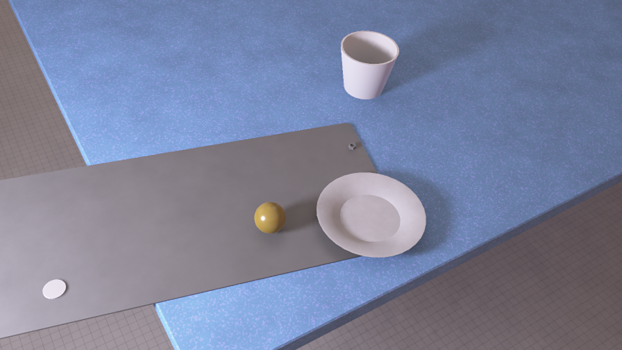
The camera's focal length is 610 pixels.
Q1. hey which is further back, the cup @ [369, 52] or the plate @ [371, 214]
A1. cup

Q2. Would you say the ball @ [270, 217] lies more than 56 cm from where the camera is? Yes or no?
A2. Yes

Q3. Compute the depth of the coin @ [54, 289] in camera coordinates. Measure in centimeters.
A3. 69.1

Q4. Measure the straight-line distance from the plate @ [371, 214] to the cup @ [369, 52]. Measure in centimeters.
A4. 31.4

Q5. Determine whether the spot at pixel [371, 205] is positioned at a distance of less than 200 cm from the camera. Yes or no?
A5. Yes

